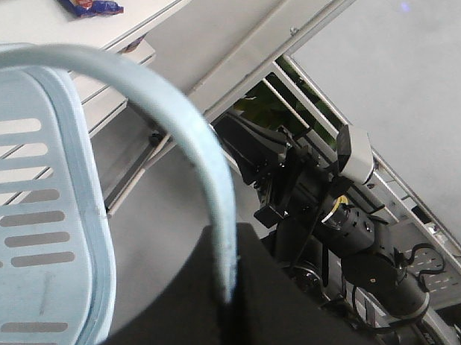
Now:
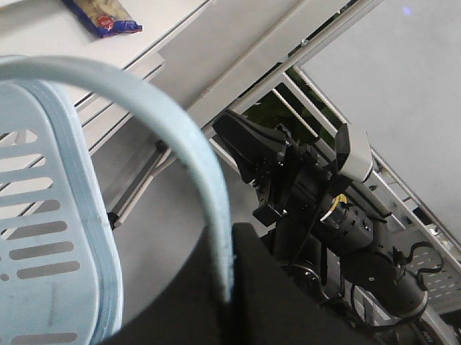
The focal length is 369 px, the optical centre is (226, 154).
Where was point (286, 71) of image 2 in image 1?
[276, 60]
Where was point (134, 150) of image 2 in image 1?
[126, 143]
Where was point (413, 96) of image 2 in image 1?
[405, 85]
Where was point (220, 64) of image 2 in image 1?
[212, 56]
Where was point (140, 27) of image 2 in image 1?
[121, 8]
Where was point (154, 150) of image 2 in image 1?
[148, 143]
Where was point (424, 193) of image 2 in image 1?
[417, 185]
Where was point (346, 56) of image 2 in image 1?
[336, 44]
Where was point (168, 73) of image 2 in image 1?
[161, 66]
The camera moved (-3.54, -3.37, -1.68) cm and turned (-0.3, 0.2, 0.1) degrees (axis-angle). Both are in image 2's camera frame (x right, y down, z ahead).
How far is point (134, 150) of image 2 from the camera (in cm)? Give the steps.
In image 1: (126, 143)
Lens distortion: small
Corrected for the turn = (126, 143) rotated by (0.3, -0.2, -0.1) degrees = (125, 141)
Parallax in x = 125 − 134 = -9 px, too small to triangulate
Estimated depth ≈ 160.8 cm
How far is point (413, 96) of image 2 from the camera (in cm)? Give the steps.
In image 1: (405, 85)
Lens distortion: small
Corrected for the turn = (405, 85) rotated by (0.3, -0.2, -0.1) degrees = (403, 83)
Parallax in y = 83 − 96 = -13 px
Pixels from centre = 83 − 154 = -71 px
Depth = (focal length × move down − pixels from centre × move ahead) / parallax = (369 × (-3.37) − (-71) × (-1.68)) / (-13) = (-1243.53 − 119.28) / (-13) = -1362.81 / (-13) = 104.8 cm
